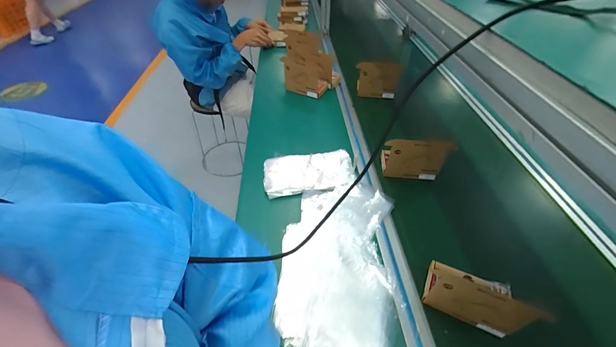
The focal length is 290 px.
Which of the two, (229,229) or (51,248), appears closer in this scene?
(51,248)

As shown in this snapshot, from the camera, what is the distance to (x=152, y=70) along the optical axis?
1530 mm

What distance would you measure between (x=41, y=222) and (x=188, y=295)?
14.9cm

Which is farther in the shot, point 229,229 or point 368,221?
point 368,221

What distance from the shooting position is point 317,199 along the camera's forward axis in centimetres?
68.5

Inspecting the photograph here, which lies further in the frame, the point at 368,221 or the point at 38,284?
the point at 368,221

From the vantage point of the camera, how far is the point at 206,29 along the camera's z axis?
1.263m

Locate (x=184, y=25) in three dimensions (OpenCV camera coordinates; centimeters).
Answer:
(-51.1, -61.4, 122.0)

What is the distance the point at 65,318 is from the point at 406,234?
67.7cm

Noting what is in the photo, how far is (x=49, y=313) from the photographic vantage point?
0.489 ft

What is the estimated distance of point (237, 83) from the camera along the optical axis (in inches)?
61.74

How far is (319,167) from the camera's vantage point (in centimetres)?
73.7

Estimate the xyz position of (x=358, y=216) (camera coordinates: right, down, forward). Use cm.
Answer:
(11.0, 9.5, 64.6)

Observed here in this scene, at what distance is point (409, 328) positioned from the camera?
48.5 cm

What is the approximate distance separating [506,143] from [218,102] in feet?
4.079

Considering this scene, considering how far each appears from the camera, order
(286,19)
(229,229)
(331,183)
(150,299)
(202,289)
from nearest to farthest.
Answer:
(150,299)
(202,289)
(229,229)
(331,183)
(286,19)

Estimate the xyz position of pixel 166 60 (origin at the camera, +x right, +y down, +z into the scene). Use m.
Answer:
(-0.724, -0.575, 1.503)

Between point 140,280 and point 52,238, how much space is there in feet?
0.162

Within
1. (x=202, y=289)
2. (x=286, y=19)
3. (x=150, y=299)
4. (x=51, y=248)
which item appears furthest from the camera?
(x=286, y=19)

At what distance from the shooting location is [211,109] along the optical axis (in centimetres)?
156.8

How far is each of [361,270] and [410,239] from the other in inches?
8.54

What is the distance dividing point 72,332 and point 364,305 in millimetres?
441

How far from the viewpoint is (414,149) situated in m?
0.675
